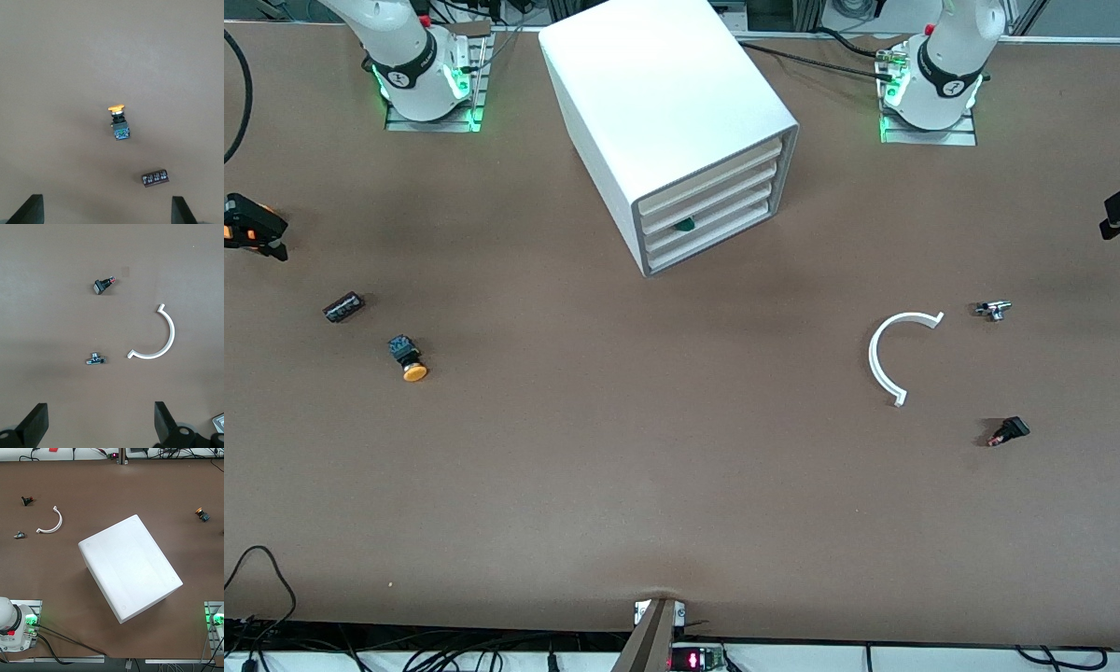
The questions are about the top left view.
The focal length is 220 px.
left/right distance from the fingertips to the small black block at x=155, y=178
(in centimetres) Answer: right: 9.1 cm
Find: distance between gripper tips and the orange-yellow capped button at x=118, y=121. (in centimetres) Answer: 36.1 cm
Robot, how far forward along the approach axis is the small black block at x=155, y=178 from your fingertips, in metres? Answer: 0.358 m
